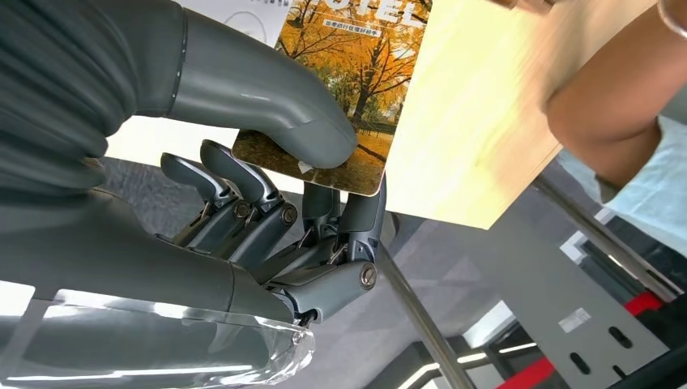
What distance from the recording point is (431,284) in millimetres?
2288

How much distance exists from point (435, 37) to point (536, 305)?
82.2 cm

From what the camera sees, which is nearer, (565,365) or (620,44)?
(620,44)

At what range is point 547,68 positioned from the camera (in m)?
0.374

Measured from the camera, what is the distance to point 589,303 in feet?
2.656

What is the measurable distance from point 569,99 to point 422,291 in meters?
2.094

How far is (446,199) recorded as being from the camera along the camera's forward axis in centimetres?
45.3

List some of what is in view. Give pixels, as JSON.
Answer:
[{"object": "room key card", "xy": [343, 90]}]

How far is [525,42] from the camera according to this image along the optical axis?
13.30 inches

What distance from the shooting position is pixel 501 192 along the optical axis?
49.8cm

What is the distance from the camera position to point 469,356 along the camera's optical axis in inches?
123.56

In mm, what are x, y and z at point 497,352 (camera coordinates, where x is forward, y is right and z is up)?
(3308, 1481, -1469)

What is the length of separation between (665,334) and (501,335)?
2917 millimetres

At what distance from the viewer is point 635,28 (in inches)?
11.03

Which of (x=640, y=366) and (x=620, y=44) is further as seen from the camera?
(x=640, y=366)

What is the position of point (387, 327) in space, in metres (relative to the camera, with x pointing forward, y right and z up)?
(2.437, 0.315, -0.900)

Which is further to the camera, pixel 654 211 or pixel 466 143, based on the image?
pixel 466 143

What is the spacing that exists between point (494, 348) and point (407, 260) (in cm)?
205.6
